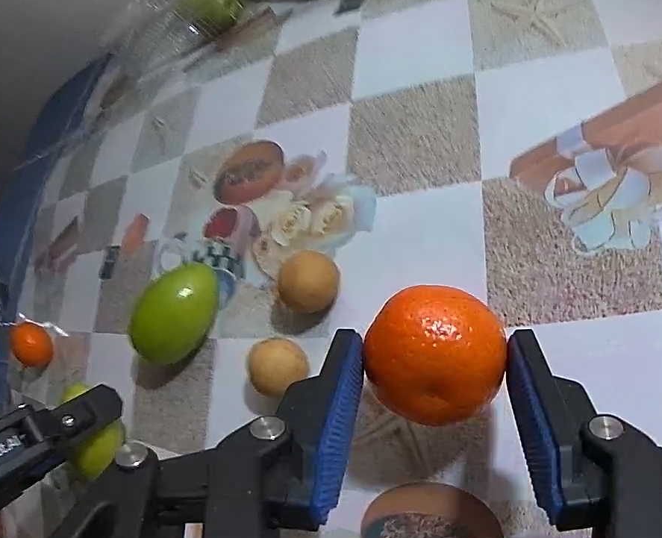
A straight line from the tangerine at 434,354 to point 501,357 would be 2 cm long.
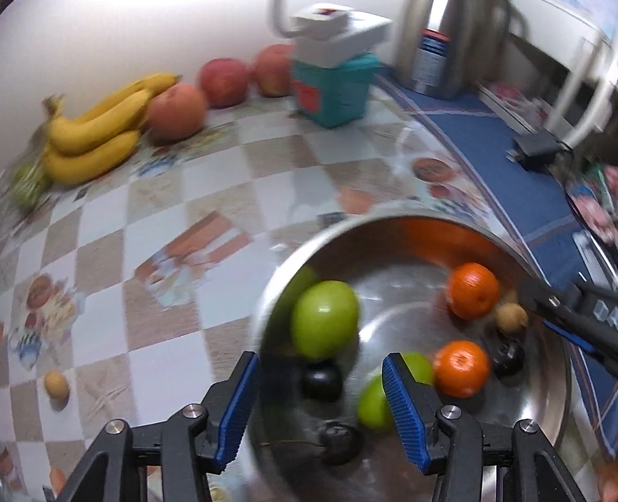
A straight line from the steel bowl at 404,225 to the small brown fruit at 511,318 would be 11 cm long.
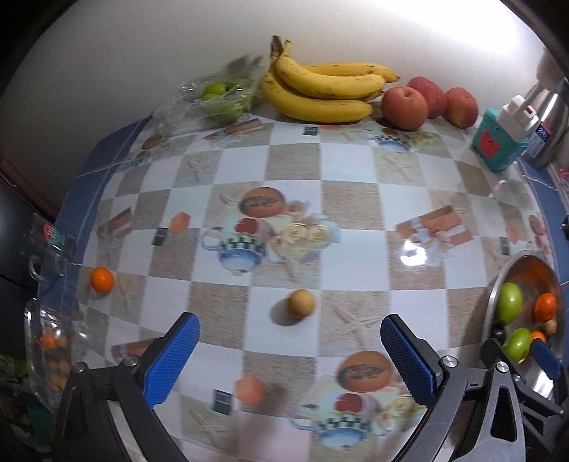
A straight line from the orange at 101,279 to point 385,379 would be 34 cm long.
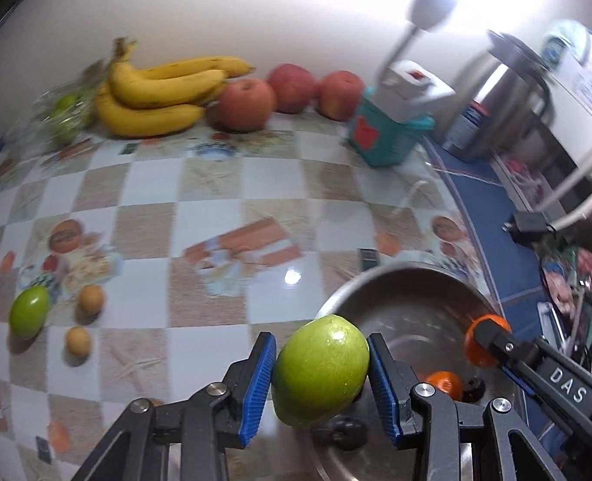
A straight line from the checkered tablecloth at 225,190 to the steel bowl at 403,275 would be 19 cm long.
